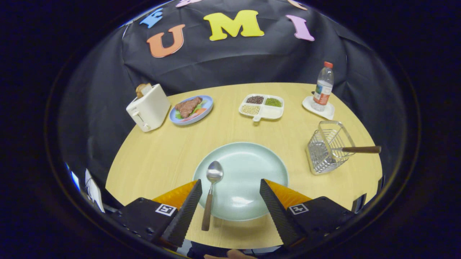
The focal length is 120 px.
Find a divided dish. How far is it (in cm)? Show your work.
Position in the image: (262, 107)
Endpoints: (239, 106), (284, 109)
Apparent span = √((284 - 239)² + (109 - 106)²) = 45 px
Actual span ≈ 16.2 cm
Depth = focal length × actual span / apparent span = 120 × 16.2 / 45 = 43.2 cm
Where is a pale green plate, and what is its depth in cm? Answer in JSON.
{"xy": [252, 169], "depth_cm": 24.2}
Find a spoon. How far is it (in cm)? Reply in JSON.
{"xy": [211, 187], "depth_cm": 21.4}
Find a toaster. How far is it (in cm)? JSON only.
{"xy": [148, 107], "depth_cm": 34.3}
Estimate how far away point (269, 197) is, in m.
0.098
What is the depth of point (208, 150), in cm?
30.7
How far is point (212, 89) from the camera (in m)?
0.652
